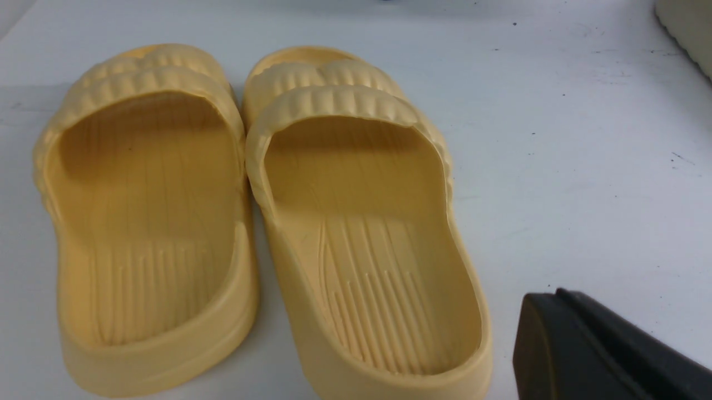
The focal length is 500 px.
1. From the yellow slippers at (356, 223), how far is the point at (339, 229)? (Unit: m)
0.01 m
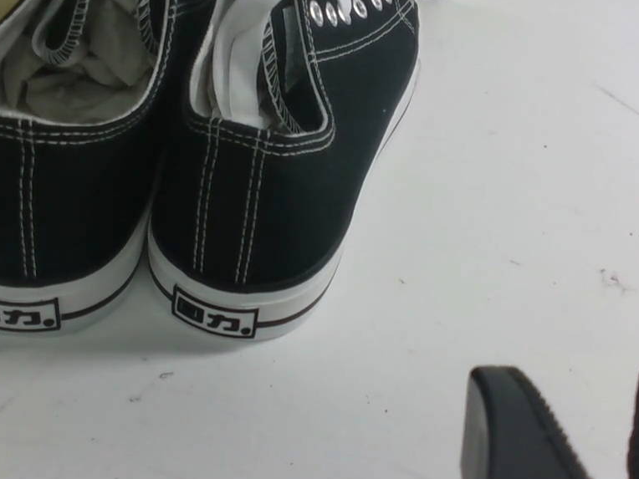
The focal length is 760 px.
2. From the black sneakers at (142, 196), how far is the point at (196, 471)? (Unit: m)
0.09 m
